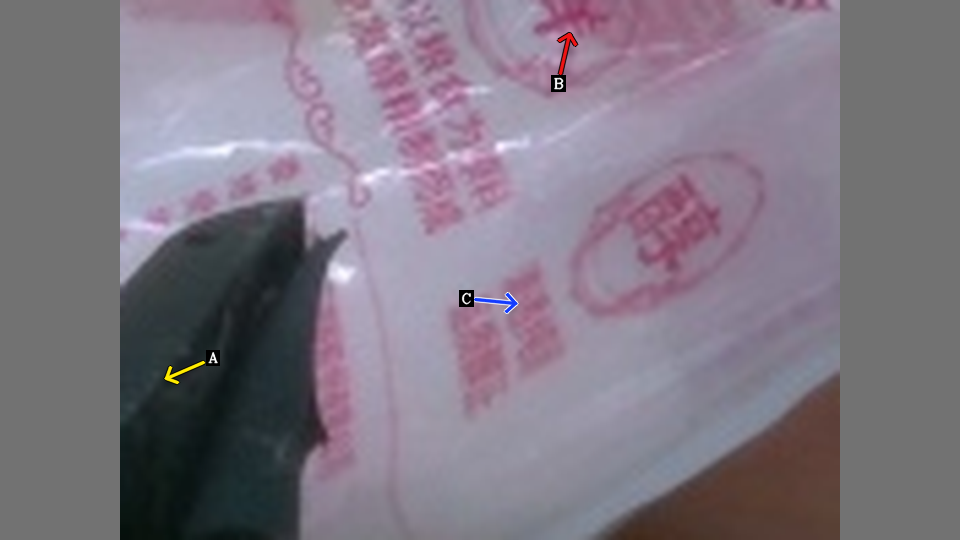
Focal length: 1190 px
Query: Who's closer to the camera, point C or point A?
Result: point A
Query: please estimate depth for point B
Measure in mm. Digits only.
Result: 126
